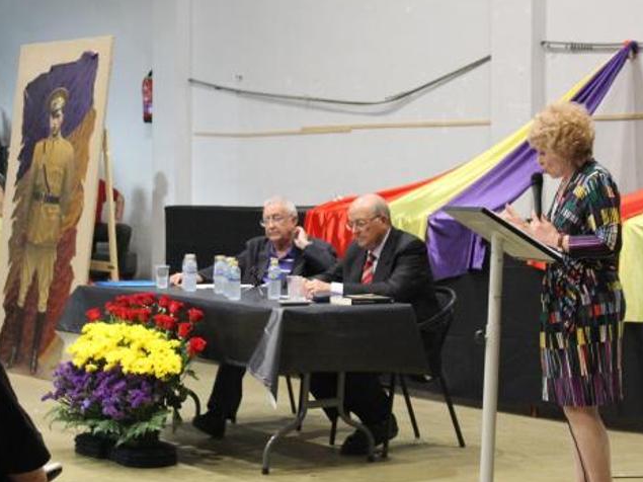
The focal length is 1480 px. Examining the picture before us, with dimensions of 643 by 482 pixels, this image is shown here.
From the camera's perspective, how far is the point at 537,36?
8.32 m

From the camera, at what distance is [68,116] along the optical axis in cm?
878

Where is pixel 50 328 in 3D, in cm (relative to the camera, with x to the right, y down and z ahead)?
(-160, 52, 872)

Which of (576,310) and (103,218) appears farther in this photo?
(103,218)

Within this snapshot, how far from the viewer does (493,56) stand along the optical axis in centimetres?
862

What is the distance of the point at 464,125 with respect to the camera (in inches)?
358

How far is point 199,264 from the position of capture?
10.4 metres

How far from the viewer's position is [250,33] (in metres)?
11.1

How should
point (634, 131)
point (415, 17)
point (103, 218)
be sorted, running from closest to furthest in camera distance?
point (634, 131)
point (415, 17)
point (103, 218)

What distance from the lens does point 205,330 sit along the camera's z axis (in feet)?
19.8

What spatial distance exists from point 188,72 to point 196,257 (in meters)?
1.93

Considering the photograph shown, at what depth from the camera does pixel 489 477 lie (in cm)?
432

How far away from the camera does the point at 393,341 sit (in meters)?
5.79

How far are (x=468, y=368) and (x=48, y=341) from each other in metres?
2.62

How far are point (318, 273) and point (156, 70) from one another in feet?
18.0

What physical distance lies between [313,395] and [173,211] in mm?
4482

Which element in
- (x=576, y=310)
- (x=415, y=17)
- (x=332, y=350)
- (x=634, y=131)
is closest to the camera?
(x=576, y=310)

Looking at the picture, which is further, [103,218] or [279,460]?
[103,218]

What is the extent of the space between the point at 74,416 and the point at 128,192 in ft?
22.7

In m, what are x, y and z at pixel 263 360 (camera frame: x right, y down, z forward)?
(-0.22, 0.45, 5.57)

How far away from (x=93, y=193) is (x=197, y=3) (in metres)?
3.54

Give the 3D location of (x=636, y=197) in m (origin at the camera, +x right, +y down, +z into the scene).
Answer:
(1.49, -0.20, 7.03)

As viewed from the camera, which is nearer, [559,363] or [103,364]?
[559,363]
